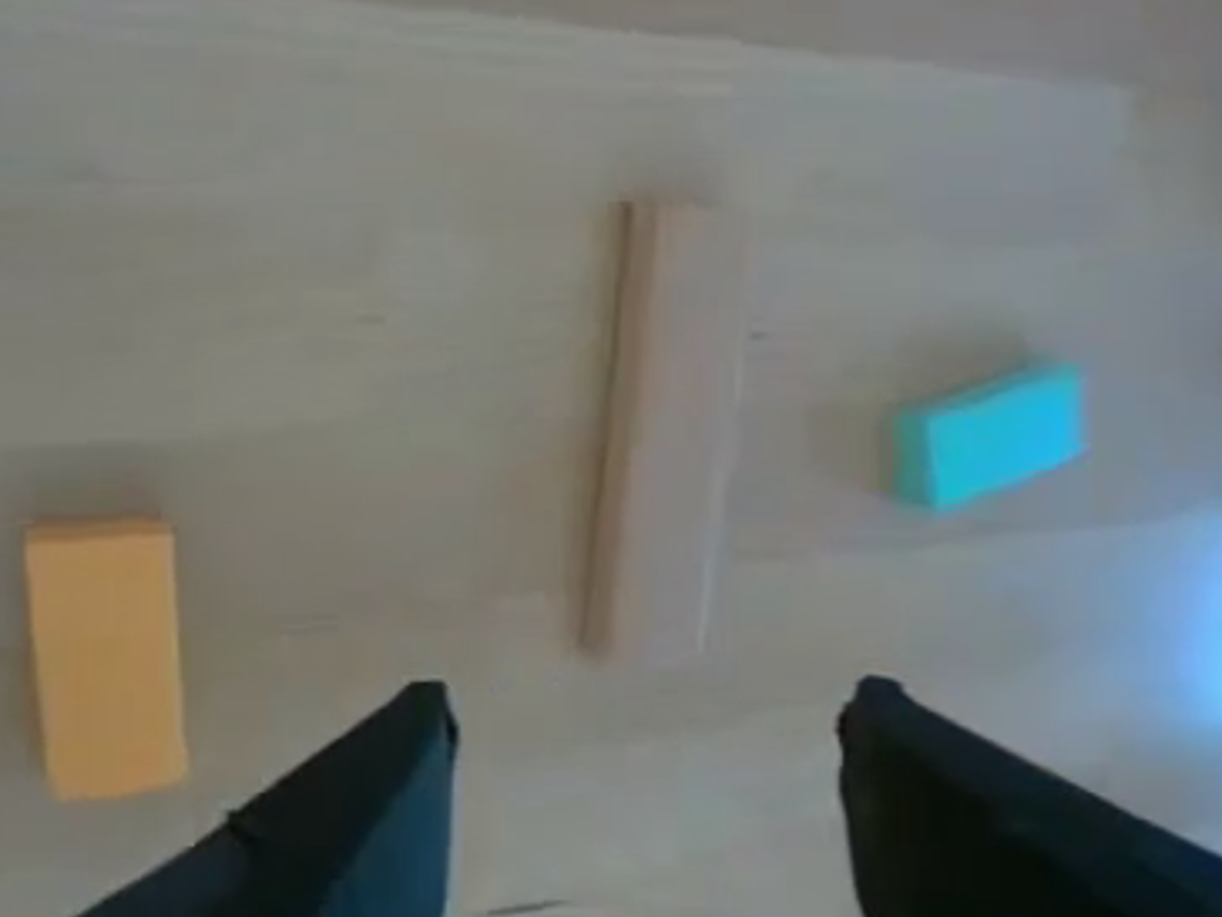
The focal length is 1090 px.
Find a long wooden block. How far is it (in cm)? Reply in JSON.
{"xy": [686, 263], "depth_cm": 28.1}
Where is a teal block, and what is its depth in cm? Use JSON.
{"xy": [981, 438], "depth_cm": 32.7}
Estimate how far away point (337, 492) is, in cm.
26.5
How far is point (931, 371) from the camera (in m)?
0.332
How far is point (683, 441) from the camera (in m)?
0.298
